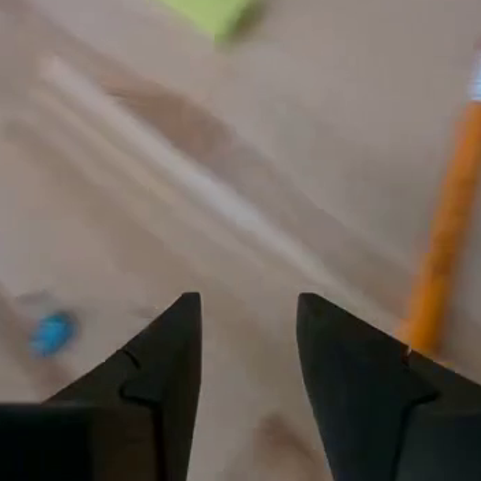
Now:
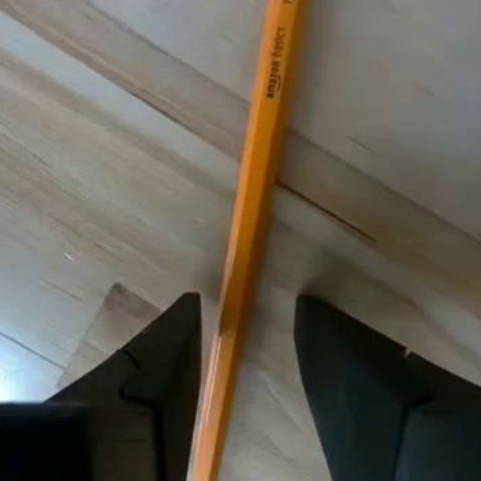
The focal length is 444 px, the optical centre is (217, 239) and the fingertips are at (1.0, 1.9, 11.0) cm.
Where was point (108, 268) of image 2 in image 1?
[268, 395]
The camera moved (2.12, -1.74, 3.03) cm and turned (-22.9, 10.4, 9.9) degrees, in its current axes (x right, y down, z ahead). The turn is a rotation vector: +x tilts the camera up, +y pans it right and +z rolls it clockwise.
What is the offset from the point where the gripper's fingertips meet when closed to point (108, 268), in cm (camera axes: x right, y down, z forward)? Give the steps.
In image 1: (268, 395)
Lens distortion: small
With the camera's turn undone = (268, 395) rotated by (22.9, -10.4, -9.9) degrees = (195, 208)
Disparity in x = 195 - 108 = 87 px
Pixels from centre = 195 - 217 = -22 px
Depth = (focal length * move right - pixels from centre * move ahead) / disparity = (444 * 2.12 - (-22) * 3.03) / 87 = (941.28 - (-66.66)) / 87 = 1007.94 / 87 = 11.6 cm
Right of the camera = (x - centre x) * depth / focal length = (108 - 217) * 11.6 / 444 = -2.8 cm
Down from the camera = (y - centre y) * depth / focal length = (268 - 239) * 11.6 / 444 = 0.8 cm
Offset = (right, down, depth) - fingertips = (-2.8, 0.8, 11.6) - (1.0, 1.9, 11.0) = (-3.8, -1.1, 0.6) cm
Is that point where the fingertips would close? maybe
